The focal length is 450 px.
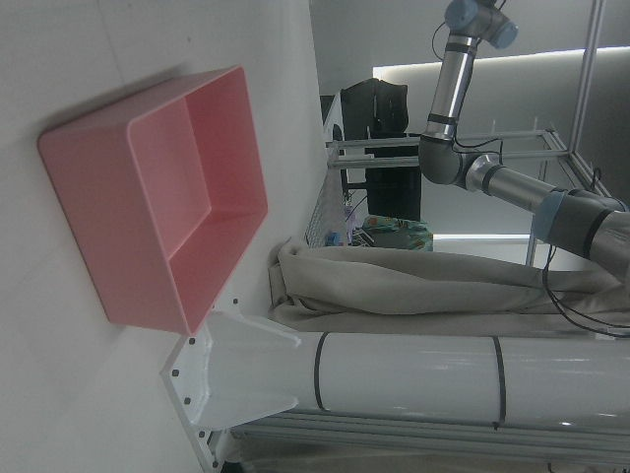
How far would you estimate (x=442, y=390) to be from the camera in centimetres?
64.2

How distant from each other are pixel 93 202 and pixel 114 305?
0.126 metres

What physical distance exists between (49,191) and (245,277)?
1.728 feet

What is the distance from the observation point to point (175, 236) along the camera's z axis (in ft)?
2.169

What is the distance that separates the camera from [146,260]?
1.485ft

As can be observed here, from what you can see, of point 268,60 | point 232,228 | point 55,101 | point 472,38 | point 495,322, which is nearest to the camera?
point 55,101

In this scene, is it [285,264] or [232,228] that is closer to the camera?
[232,228]

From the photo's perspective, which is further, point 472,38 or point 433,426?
point 472,38

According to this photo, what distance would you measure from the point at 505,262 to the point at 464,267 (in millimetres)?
104

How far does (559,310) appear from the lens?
988mm

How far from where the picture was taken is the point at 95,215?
1.440ft

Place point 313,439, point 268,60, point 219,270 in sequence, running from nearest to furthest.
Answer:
point 219,270 < point 313,439 < point 268,60

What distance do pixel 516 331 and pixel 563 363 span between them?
0.394 m

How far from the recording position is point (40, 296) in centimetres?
41.9

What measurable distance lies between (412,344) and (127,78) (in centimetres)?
53.6

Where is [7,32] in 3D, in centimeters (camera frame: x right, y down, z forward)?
(-26.5, -17.3, 38.4)

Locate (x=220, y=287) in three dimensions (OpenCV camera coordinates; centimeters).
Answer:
(-12.1, 6.7, 57.2)

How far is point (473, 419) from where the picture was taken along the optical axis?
2.144ft

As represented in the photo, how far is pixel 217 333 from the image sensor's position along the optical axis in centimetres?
72.7

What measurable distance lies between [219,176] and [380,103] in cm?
249.8

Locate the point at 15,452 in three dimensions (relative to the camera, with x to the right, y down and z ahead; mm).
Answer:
(-260, 188, 386)

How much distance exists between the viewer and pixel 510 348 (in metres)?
0.654

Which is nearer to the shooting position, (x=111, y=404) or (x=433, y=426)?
(x=111, y=404)
